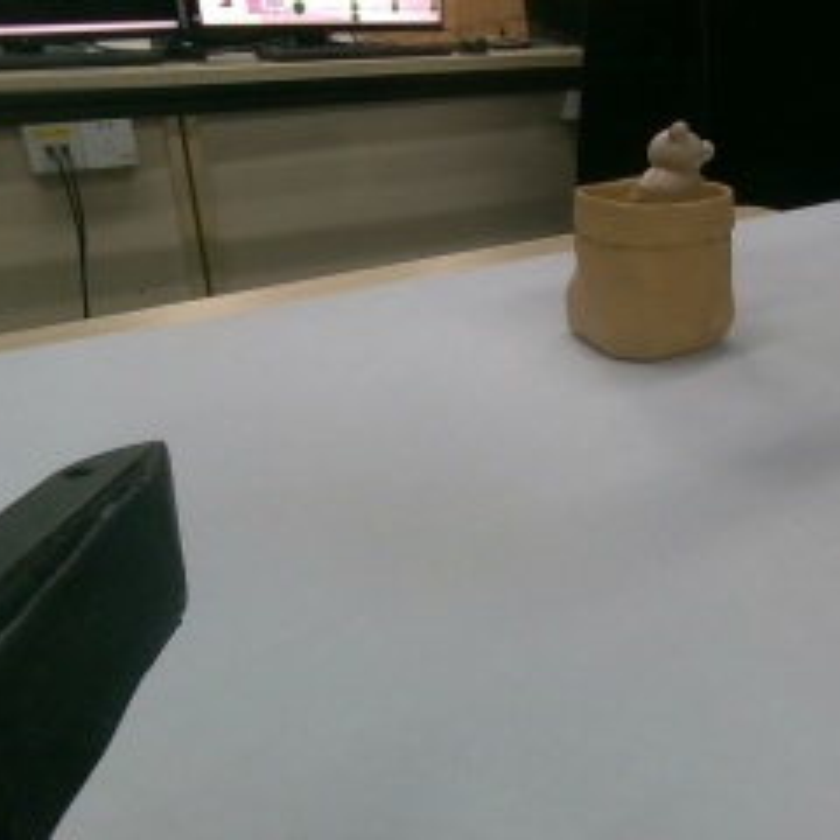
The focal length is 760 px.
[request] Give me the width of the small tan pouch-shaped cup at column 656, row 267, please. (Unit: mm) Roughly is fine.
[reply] 73 mm
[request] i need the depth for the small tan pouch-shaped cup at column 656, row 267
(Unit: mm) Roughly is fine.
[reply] 356 mm
